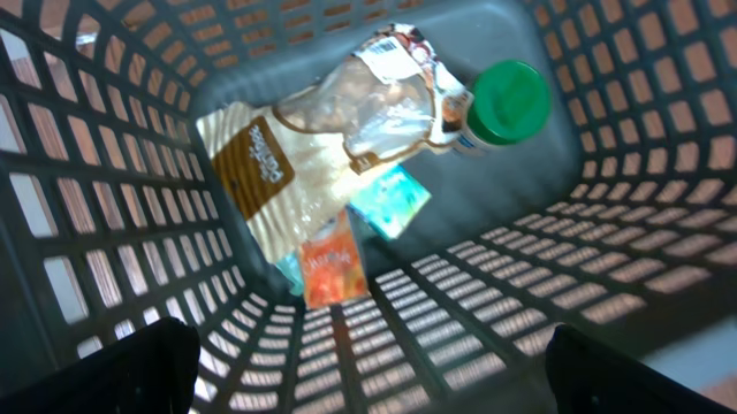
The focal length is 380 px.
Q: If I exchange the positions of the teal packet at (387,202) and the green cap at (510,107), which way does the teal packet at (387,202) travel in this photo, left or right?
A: right
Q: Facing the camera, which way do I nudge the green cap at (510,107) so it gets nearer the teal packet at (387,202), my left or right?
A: right
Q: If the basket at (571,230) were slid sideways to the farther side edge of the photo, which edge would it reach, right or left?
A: left
